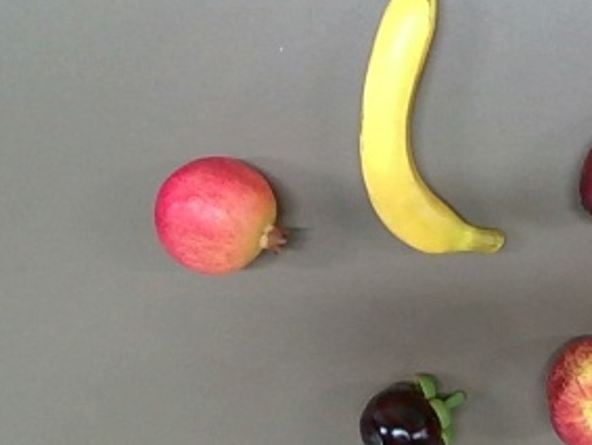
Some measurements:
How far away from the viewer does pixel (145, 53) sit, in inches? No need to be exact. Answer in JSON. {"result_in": 23}
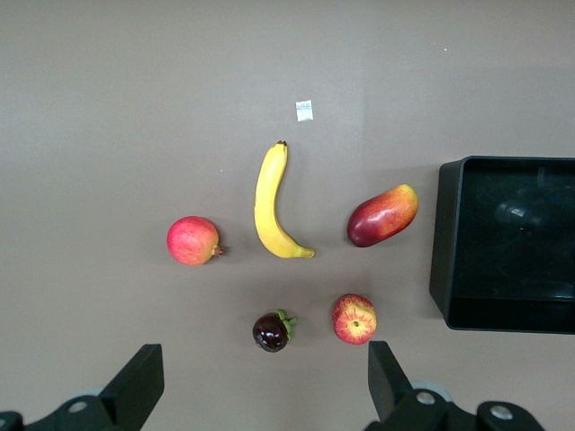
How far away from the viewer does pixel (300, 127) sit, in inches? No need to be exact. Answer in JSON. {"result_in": 22}
